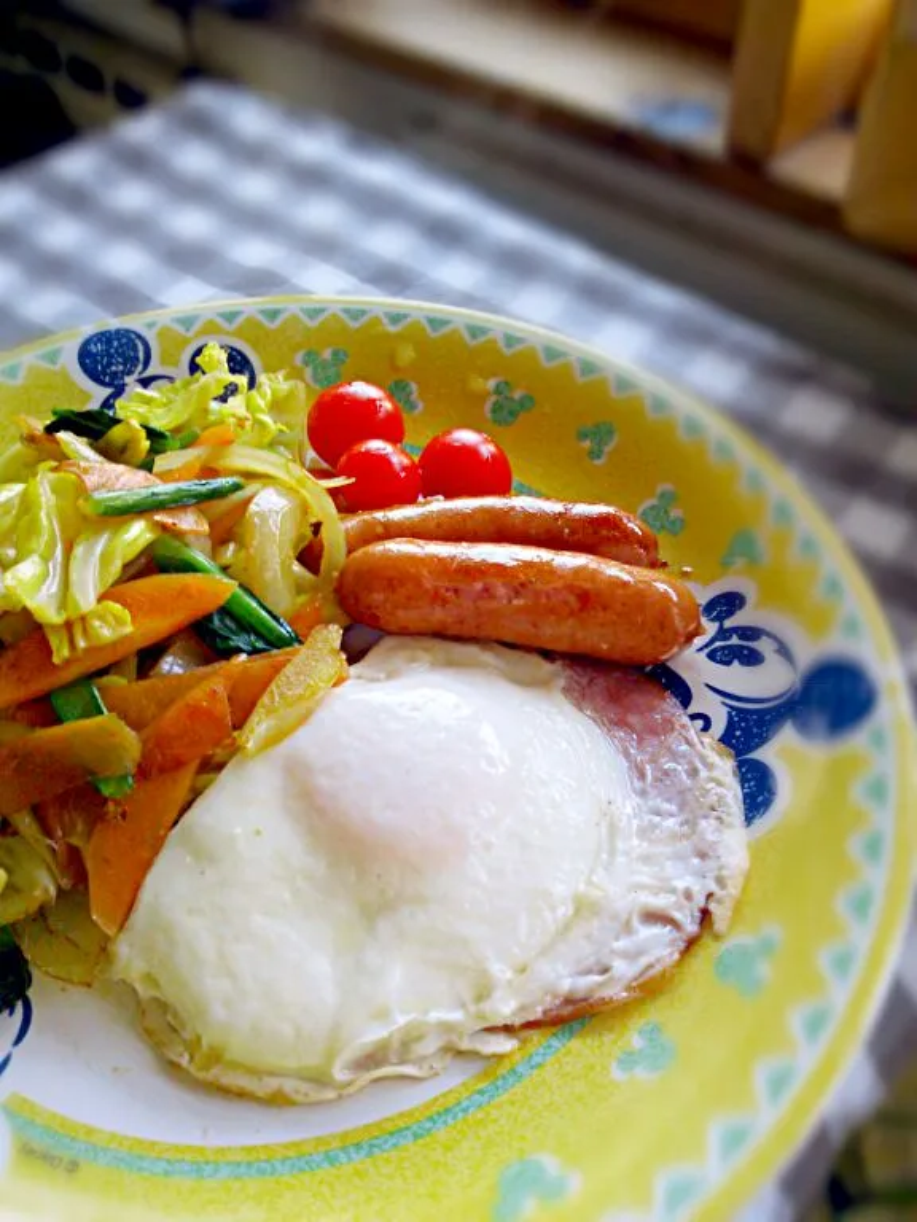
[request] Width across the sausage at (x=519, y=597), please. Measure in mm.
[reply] The span of the sausage at (x=519, y=597) from edge to edge is 21 mm.
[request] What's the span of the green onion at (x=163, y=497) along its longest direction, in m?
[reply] Measured along its longest side, the green onion at (x=163, y=497) is about 0.035 m.
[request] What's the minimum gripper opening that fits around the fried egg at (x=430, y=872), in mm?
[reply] The fried egg at (x=430, y=872) has a width of 84 mm.
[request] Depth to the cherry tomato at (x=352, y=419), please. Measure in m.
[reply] Seen from the camera, the cherry tomato at (x=352, y=419) lies at a depth of 0.404 m.
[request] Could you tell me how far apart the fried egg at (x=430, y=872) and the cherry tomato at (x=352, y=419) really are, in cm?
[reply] The straight-line distance between the fried egg at (x=430, y=872) and the cherry tomato at (x=352, y=419) is 13.6 cm.
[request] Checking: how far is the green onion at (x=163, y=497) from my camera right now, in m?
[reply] The green onion at (x=163, y=497) sits 0.349 m from the camera.
